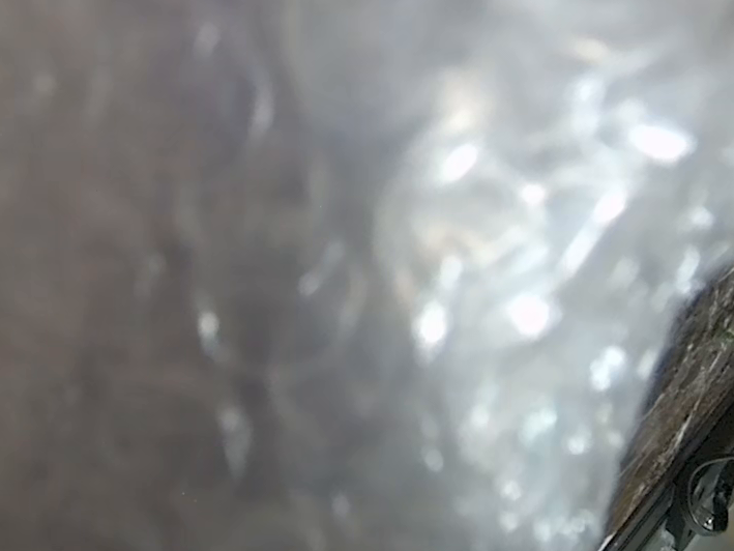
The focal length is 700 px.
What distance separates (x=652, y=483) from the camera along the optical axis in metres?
0.396

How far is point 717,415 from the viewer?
17.12 inches

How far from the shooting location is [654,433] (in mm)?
357

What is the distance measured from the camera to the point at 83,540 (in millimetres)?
61

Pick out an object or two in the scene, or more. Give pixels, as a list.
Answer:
- bubble wrap [254, 165]

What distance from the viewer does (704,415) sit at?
0.411 meters
